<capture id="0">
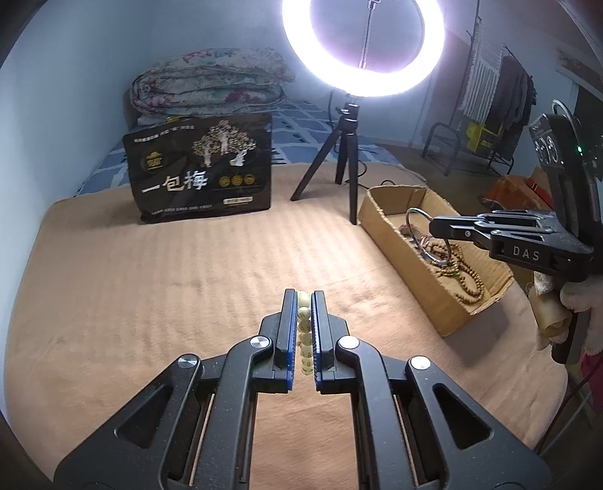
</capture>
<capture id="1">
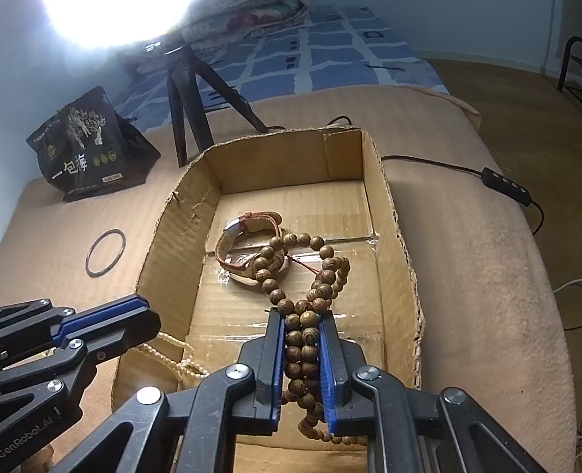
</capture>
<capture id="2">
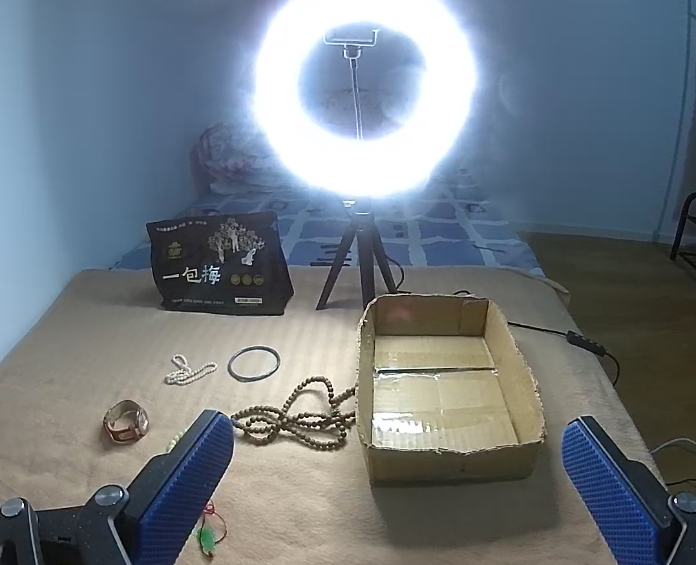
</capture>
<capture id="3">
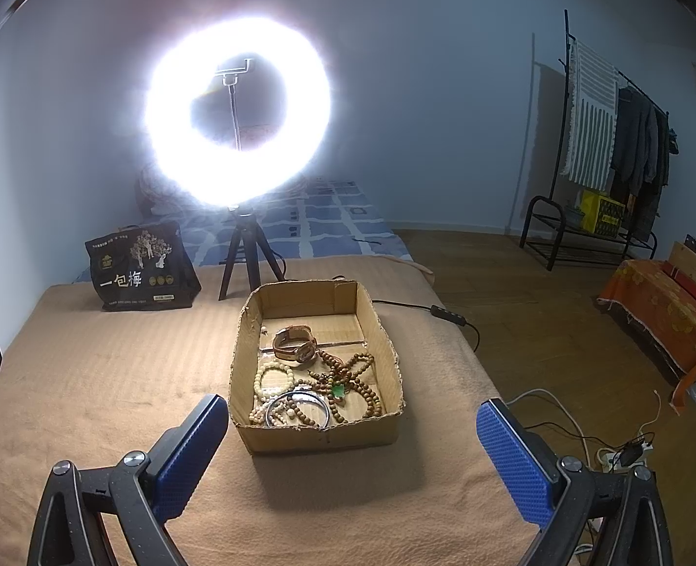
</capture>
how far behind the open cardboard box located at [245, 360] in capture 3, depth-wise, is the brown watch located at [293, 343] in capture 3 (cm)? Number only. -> 7.6
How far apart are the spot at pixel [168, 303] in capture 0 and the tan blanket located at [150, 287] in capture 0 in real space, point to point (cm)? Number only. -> 4.0
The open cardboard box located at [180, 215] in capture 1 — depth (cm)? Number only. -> 24.6
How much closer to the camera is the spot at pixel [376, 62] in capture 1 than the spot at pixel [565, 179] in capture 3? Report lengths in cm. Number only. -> 90.3
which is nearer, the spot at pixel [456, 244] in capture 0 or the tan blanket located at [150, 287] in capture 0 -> tan blanket located at [150, 287] in capture 0
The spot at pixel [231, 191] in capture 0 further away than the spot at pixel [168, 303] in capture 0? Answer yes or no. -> yes
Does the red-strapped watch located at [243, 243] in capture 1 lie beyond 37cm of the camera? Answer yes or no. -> no
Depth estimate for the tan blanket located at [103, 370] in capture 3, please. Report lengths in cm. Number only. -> 34.1
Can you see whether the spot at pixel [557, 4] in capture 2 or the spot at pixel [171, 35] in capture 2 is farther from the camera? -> spot at pixel [557, 4] in capture 2
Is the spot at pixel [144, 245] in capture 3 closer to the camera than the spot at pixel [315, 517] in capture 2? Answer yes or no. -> no
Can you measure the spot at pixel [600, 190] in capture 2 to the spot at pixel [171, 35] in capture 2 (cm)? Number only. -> 195.3
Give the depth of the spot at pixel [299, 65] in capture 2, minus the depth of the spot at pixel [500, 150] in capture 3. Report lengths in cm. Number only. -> -121.9
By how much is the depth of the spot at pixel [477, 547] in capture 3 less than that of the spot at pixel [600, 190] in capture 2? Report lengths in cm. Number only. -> 148.2
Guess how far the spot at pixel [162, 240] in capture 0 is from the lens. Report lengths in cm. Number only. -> 31.9
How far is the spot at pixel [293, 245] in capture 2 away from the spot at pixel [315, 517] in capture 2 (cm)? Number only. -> 66.5
